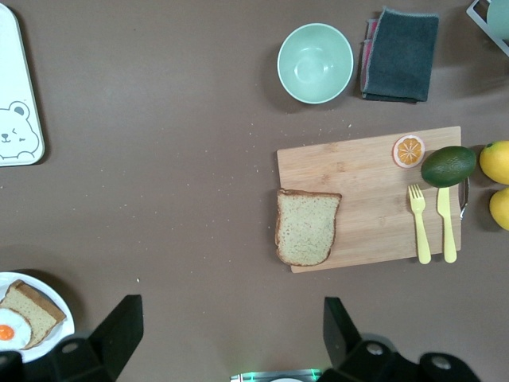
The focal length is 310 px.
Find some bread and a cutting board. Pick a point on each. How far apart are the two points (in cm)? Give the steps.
Bread: pixel (306, 214), depth ~ 55.5 cm
Cutting board: pixel (375, 228), depth ~ 57.9 cm
Offset in the image plane ~ 13.8 cm
Depth offset = 57.9 - 55.5 = 2.4 cm
Distance = sqrt(offset in the image plane**2 + depth offset**2) = sqrt(13.8**2 + 2.4**2) = 14.0 cm
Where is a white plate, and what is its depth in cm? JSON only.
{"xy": [64, 329], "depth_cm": 60.6}
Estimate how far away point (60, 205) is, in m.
0.582
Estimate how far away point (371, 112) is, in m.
0.550
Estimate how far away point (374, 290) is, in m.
0.619
